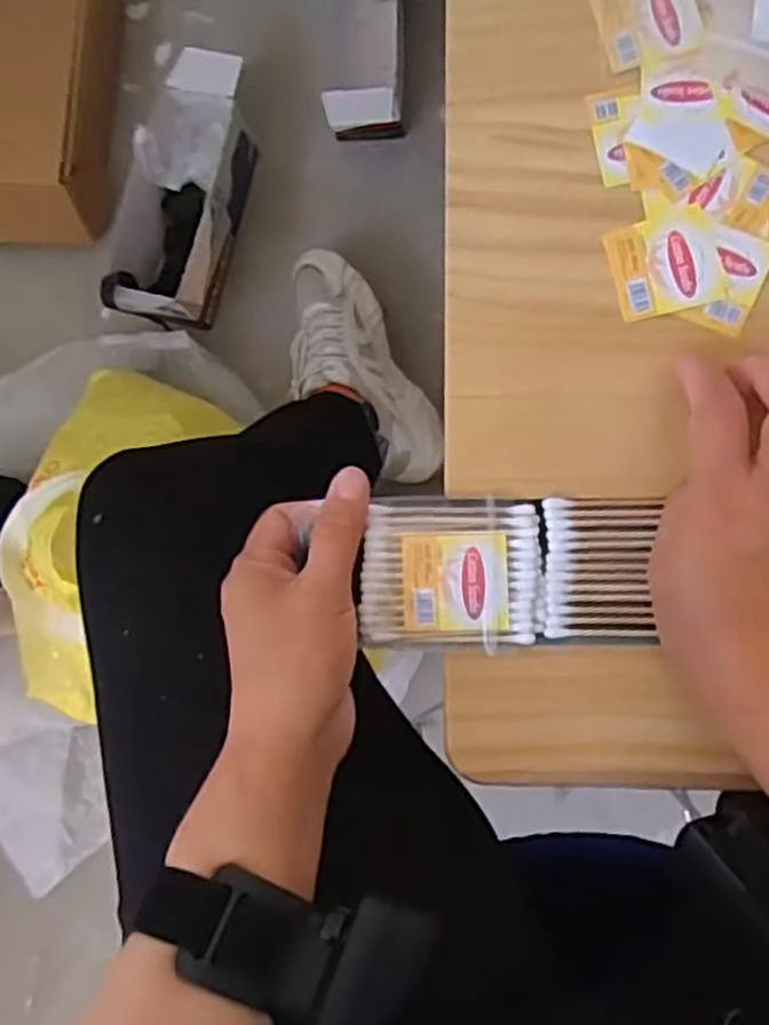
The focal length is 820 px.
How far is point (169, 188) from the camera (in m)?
0.82
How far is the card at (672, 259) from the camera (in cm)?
35.2
